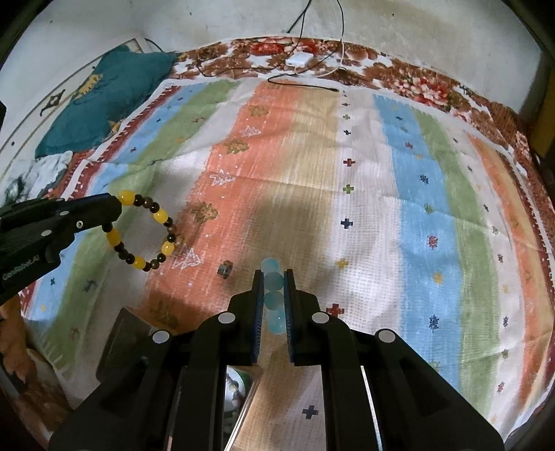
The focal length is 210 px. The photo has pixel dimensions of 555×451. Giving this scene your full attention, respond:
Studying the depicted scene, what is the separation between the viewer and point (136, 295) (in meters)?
0.22

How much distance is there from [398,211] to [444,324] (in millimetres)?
173

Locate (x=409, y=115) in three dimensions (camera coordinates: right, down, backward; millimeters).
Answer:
(355, -300, -430)

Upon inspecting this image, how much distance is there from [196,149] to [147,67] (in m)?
0.62

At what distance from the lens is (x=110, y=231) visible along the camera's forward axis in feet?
0.41

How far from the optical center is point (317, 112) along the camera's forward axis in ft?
1.37

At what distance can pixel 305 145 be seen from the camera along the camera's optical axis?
349 mm

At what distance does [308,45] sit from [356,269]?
87.1 centimetres

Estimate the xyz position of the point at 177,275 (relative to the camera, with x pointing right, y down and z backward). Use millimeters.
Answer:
(-122, 59, -237)

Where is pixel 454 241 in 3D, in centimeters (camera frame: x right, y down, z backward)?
(27.5, 2.2, -24.5)

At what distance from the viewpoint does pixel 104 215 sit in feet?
0.37

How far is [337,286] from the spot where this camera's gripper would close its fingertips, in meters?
0.12

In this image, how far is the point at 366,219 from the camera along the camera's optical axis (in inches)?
10.52

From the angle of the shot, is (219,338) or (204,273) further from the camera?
(204,273)

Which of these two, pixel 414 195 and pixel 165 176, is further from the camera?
pixel 165 176

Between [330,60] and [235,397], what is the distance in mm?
897

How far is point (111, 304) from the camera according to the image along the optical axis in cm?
20.8

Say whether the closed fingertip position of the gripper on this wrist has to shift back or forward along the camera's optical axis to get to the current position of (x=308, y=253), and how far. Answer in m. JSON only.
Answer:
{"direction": "forward", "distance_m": 0.121}

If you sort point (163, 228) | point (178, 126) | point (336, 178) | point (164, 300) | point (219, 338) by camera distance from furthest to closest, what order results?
point (178, 126) → point (336, 178) → point (163, 228) → point (164, 300) → point (219, 338)

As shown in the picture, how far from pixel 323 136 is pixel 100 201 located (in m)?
0.37

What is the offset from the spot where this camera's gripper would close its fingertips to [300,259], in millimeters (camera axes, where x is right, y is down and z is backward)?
(26, 1, -118)

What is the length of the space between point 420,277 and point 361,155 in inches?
8.60

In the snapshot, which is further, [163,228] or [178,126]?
[178,126]

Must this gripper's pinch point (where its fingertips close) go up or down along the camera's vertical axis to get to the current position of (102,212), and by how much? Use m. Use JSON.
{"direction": "up", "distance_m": 0.047}

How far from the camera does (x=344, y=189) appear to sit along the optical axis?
0.30 metres

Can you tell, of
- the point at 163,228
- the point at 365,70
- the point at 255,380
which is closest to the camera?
the point at 255,380

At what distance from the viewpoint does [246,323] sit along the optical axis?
78 millimetres
